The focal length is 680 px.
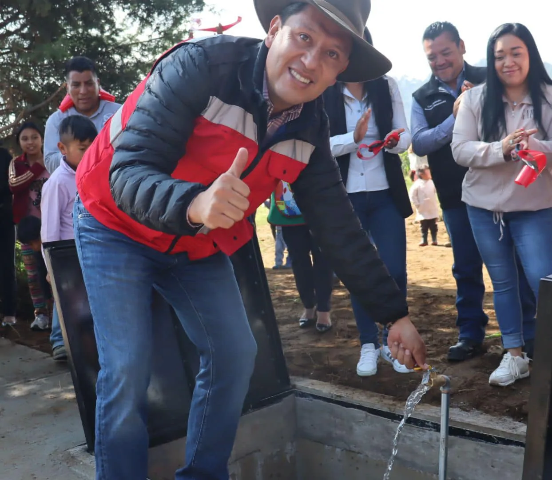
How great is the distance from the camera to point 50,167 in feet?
15.9

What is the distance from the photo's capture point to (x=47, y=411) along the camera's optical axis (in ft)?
12.9

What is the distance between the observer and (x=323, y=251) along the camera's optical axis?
2.60 meters

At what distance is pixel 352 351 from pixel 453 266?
90cm

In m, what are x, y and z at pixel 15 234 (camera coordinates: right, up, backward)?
(-2.42, 0.05, -6.29)

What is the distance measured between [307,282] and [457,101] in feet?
6.33

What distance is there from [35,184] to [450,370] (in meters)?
3.78

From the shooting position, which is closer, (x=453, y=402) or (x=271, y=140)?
(x=271, y=140)

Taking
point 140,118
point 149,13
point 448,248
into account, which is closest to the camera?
point 140,118

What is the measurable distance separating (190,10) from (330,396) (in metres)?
5.30

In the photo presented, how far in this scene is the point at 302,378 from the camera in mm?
4039

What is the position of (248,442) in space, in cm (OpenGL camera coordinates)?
(-14, -104, -348)

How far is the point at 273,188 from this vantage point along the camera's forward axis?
2.47 meters

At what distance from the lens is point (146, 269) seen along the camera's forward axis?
2.38m

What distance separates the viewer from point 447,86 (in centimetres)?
441

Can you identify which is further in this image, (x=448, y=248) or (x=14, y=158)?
(x=448, y=248)

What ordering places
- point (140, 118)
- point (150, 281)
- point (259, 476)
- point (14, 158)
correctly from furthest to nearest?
point (14, 158) → point (259, 476) → point (150, 281) → point (140, 118)

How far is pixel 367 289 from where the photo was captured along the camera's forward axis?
253 centimetres

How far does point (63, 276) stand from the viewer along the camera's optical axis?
10.2 feet

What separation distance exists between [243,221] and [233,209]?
0.82 metres

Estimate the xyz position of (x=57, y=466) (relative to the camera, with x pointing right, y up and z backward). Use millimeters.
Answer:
(-1025, -1059, -3166)

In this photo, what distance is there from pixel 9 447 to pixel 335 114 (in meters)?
2.66

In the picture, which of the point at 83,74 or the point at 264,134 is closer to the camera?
the point at 264,134
